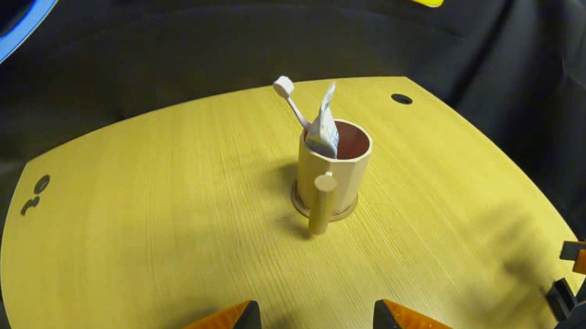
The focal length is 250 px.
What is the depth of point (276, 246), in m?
0.286
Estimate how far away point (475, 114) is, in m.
0.700
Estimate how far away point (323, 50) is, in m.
0.444
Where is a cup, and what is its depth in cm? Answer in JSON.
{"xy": [348, 165], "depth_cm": 24.4}
